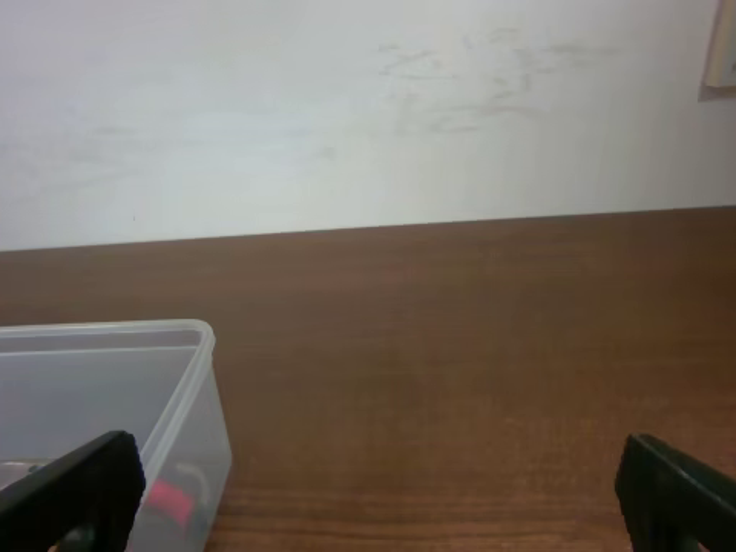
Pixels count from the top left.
- how far sideways is the container at 8,393 from the tool tip
[inches] A rough figure will do. Count right as positive.
= -9
- how far in front of the tool tip is the container at 8,393, along the approach
[inches] A rough figure will do.
= 7
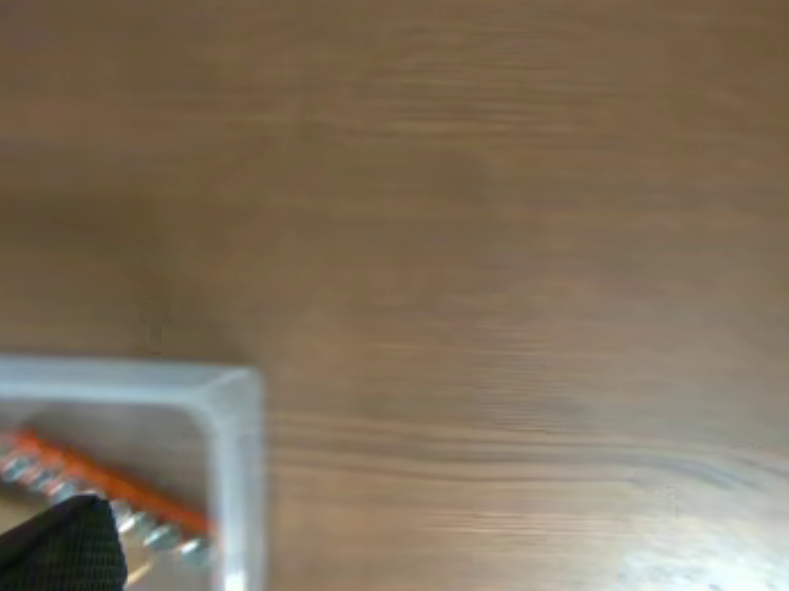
- how far sideways is the container at 162,417 from the tool tip
[inches] A rough figure will do. Use signs: + is right.
= -6
- how far in front of the tool tip is the container at 162,417, along the approach
[inches] A rough figure will do.
= 9
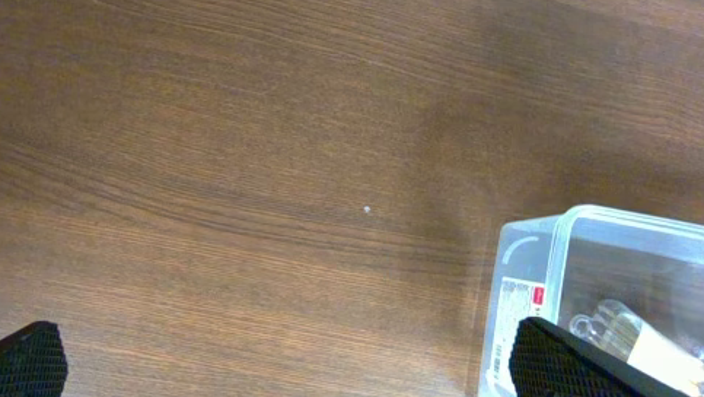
- how far sideways is the container at 592,256 from the tool tip
[inches] A rough figure will do. Positive means right.
= 10
- how far in front of the tool tip is the container at 592,256, along the approach
[inches] A rough figure will do.
= 11
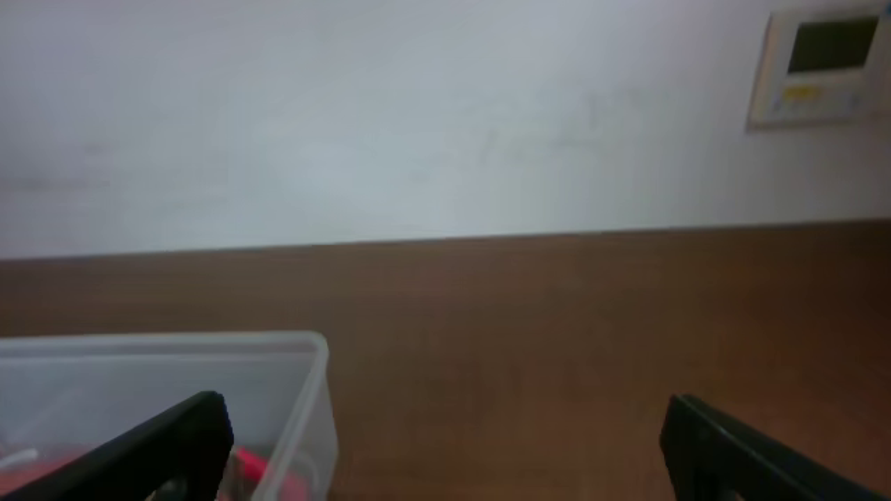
- how far sideways is the container at 88,384 from the tool tip
[inches] A rough figure will do. Use signs: + is right.
= -11
- how far in front of the tool tip is the container at 88,384, along the approach
[inches] A rough figure will do.
= 8
